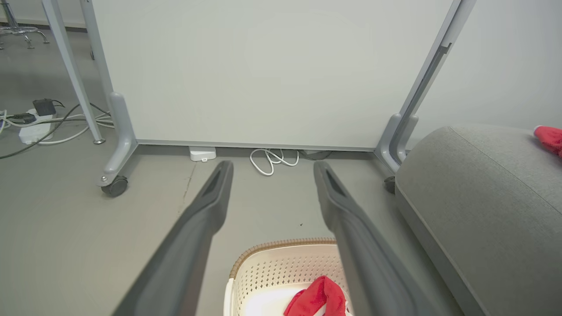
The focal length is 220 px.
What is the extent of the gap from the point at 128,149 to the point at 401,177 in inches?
34.04

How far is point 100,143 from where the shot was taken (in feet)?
2.62

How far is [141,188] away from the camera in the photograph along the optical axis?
659mm

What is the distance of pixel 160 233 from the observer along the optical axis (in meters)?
0.55

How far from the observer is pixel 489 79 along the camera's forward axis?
0.75 meters

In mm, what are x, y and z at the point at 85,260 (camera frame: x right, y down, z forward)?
(-445, 253, 468)

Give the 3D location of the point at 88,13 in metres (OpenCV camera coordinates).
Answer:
(-0.470, -0.335, 0.498)

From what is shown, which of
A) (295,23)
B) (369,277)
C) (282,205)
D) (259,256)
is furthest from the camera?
(282,205)

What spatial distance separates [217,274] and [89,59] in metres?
1.92

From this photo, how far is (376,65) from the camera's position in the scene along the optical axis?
26.91 inches

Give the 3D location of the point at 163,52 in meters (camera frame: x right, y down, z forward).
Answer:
(-0.318, -0.269, 0.580)

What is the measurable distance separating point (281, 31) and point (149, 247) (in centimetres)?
65.7

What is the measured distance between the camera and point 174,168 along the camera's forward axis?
74.8 centimetres

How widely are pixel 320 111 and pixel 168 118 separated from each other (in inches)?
20.10

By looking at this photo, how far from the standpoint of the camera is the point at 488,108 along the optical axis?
2.736ft

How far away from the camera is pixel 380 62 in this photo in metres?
0.68

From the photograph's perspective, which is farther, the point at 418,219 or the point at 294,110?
the point at 294,110

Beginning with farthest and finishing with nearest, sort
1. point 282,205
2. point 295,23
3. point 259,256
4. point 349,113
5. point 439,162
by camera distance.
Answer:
point 349,113
point 282,205
point 295,23
point 439,162
point 259,256

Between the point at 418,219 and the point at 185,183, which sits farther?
the point at 185,183

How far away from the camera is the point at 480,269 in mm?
396

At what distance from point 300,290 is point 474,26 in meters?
0.91

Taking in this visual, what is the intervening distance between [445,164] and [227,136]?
646 mm

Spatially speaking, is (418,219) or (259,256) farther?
(418,219)
